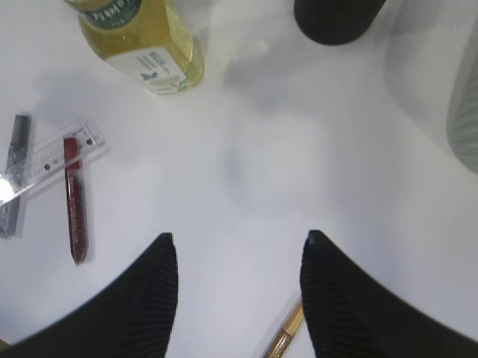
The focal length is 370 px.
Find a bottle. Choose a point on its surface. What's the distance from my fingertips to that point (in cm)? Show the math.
Where the fingertips would meet: at (237, 241), depth ≈ 12.1 cm
Bottle: at (327, 22), depth ≈ 31.3 cm
Forward = object depth − fingertip depth = 31.3 − 12.1 = 19.2 cm
Right of the fingertips ≈ 7.5 cm
Down from the fingertips ≈ -14.7 cm
Distance = √(forward² + right² + down²) = √(19.2² + 7.5² + (-14.7)²) = 25.3 cm
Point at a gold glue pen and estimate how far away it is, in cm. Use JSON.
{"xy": [282, 339], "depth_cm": 34.3}
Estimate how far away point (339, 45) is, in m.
0.359
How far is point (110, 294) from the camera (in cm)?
8.2
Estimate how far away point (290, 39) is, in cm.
36.5
